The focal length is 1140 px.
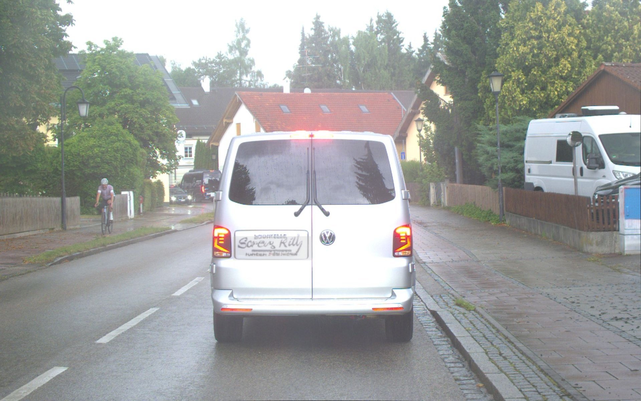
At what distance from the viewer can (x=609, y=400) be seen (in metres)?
7.44

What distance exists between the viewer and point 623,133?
84.4 ft

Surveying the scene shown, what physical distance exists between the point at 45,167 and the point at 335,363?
40.7 meters

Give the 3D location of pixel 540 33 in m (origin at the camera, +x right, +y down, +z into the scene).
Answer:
(6.72, -4.90, 34.63)

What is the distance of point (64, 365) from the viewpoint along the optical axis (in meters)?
9.49

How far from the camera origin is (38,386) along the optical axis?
27.9 ft

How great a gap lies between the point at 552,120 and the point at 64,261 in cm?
1297

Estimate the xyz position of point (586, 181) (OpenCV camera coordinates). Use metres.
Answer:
(5.13, -0.28, 21.91)

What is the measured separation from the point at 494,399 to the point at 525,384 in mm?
279

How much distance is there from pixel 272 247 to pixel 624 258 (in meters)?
11.8

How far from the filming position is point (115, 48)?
196 feet

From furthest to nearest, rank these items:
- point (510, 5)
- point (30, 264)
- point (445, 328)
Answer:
point (510, 5), point (30, 264), point (445, 328)

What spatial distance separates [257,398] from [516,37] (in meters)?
28.8

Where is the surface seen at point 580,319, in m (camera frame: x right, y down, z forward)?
(2.61, 1.21, 11.39)

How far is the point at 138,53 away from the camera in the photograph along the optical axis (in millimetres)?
60117

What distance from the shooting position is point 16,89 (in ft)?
93.0

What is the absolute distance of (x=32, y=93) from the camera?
27.6 meters

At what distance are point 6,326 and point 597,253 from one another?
39.8 ft

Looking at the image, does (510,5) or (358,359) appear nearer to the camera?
(358,359)

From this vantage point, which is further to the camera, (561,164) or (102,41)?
(102,41)

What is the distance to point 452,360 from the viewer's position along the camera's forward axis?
9676 millimetres

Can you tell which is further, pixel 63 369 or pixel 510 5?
pixel 510 5

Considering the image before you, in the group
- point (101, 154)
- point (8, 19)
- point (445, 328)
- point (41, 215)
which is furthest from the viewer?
point (101, 154)
